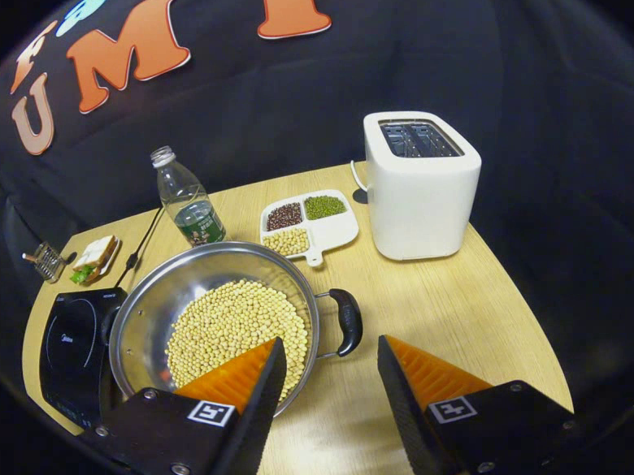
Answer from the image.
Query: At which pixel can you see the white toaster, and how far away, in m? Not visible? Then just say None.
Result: <421, 183>, 0.252 meters
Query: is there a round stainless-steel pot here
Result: Yes
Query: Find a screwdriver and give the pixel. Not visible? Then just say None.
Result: None
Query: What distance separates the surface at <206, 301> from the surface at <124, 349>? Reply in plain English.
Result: Just about 0.143 meters.
